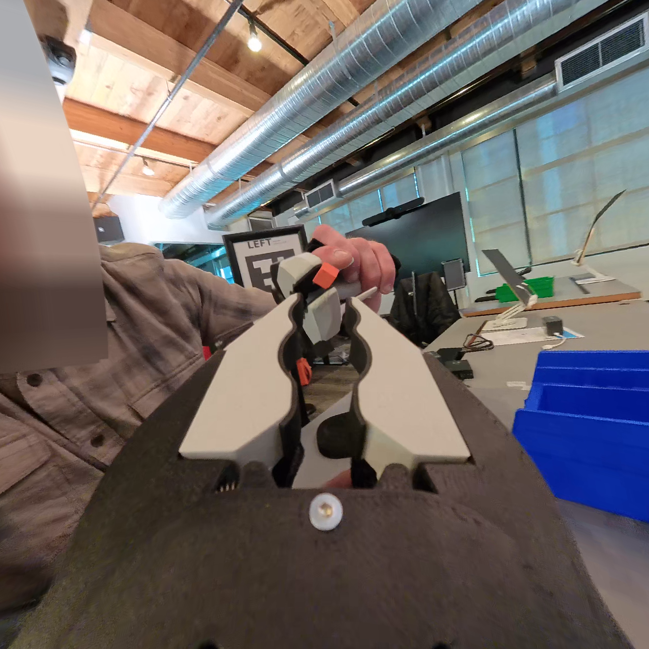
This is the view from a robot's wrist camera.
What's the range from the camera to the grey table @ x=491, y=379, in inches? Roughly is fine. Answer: About 29 in
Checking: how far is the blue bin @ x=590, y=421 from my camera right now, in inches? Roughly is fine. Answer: About 10 in
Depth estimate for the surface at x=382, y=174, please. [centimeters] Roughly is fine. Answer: About 454 cm
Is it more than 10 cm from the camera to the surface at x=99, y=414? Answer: Yep
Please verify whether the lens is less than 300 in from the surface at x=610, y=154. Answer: Yep
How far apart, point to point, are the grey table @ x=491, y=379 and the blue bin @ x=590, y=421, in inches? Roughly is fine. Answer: About 21 in
